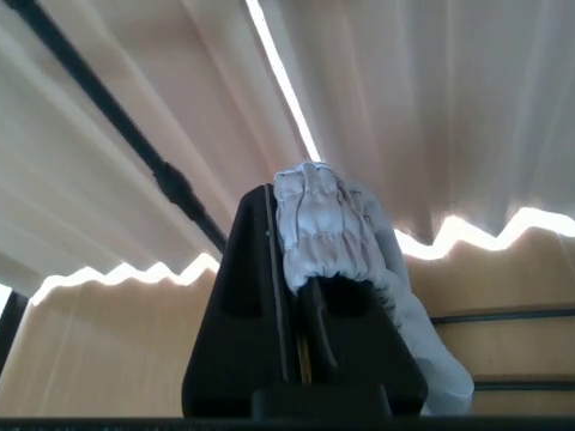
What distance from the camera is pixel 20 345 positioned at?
157.1cm

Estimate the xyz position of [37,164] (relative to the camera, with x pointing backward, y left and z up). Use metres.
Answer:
(-0.874, 0.593, 0.122)

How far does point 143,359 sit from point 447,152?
1184 millimetres

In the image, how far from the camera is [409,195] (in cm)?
97.6

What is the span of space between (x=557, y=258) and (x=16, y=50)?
1.324m

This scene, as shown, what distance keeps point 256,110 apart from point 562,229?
2.987 feet

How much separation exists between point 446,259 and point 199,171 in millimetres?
757

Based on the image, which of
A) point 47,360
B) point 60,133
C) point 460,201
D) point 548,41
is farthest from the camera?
point 47,360

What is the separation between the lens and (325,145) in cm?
83.4

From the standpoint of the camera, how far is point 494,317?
107.9cm

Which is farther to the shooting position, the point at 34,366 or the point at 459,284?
the point at 34,366

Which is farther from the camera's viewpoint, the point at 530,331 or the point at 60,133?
the point at 530,331

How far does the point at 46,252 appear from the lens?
1.292 m

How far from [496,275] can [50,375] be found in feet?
5.255

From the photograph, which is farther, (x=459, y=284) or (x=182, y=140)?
(x=459, y=284)

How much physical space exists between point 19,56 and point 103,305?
115.4 cm

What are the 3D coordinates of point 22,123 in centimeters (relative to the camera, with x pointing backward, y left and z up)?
(-76.3, 55.3, 19.2)

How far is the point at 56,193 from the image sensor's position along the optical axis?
98.4 cm

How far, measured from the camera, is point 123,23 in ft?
1.898

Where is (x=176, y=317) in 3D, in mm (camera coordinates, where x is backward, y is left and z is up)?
(-1408, 409, -377)

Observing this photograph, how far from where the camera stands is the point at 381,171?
35.51 inches

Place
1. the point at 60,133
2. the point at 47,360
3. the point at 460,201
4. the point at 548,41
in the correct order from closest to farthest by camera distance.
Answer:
1. the point at 548,41
2. the point at 60,133
3. the point at 460,201
4. the point at 47,360

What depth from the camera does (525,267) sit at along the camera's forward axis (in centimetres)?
111.6
